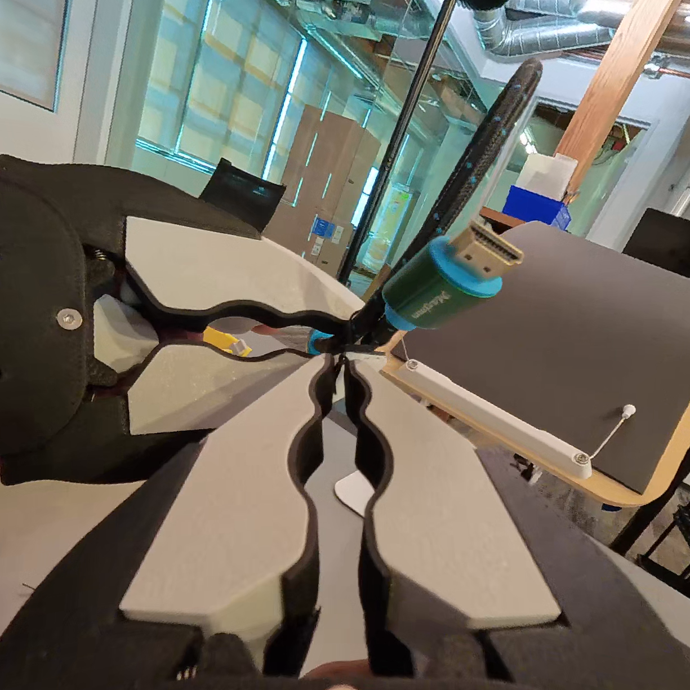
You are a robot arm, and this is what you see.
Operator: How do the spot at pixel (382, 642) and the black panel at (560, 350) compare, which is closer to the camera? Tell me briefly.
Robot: The spot at pixel (382, 642), I think.
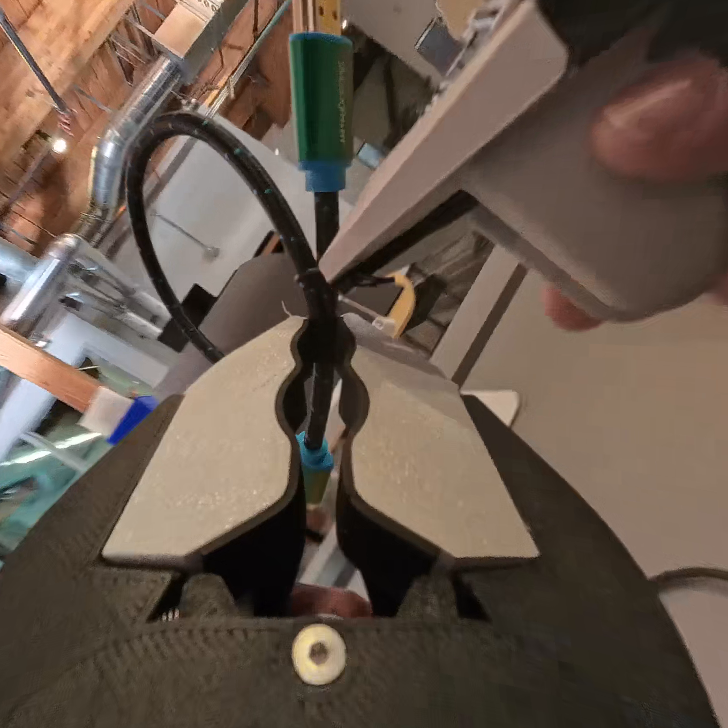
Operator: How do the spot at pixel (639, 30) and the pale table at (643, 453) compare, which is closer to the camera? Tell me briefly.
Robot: The spot at pixel (639, 30), I think.
